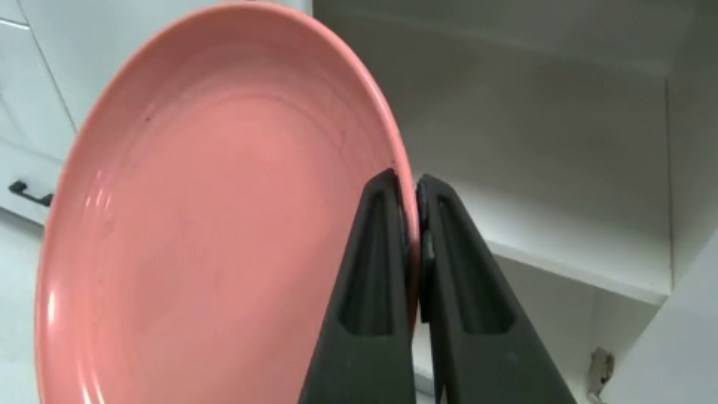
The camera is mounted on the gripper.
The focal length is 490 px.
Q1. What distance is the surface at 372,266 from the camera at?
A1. From the lens, the surface at 372,266 is about 9.1 cm away.

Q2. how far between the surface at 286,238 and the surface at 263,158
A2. The surface at 286,238 and the surface at 263,158 sit about 2.9 cm from each other.

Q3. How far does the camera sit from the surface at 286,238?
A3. The surface at 286,238 has a depth from the camera of 15.6 cm.

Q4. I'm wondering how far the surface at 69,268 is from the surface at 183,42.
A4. A string stretched from the surface at 183,42 to the surface at 69,268 would measure 9.6 cm.

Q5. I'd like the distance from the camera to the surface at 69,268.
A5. The range from the camera to the surface at 69,268 is 18.7 cm.

